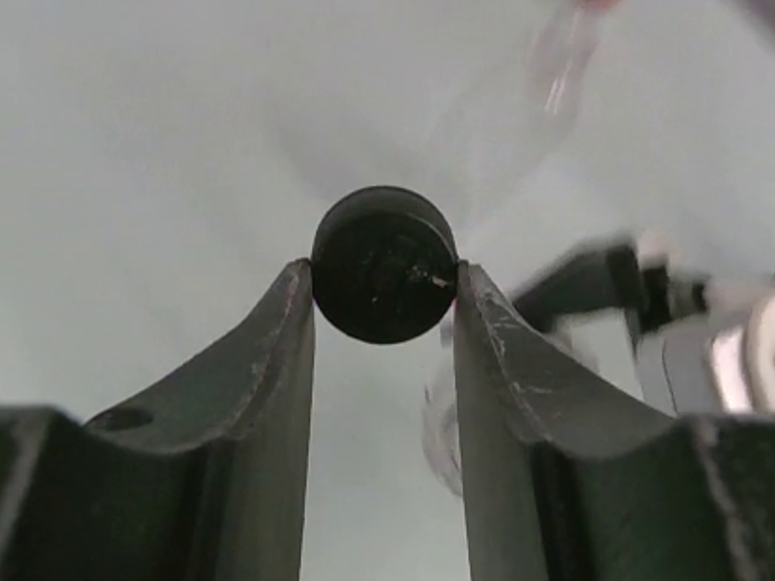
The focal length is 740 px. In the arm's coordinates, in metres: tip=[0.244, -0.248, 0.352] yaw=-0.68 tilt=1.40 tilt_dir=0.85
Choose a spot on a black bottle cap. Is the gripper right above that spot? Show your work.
Black bottle cap: at (384, 256)
Spot straight below the gripper: (388, 278)
Error right in the image ≈ -0.003 m
Error up in the image ≈ 0.000 m
Image right, in the arm's axes = (cos(yaw), sin(yaw)) = (cos(-0.68), sin(-0.68)) = (0.778, -0.629)
Image up, in the arm's axes = (-sin(yaw), cos(yaw)) = (0.629, 0.778)
Move = error right * image right + error up * image up = -0.003 * (0.778, -0.629) + 0.000 * (0.629, 0.778) = (-0.002, 0.002) m
New position = tip + move = (0.244, -0.248) + (-0.002, 0.002) = (0.242, -0.246) m
Distance to move = sqrt((-0.002)^2 + 0.002^2) = 0.003 m
Lined up (within 0.02 m)? 0.003 < 0.02, so yes
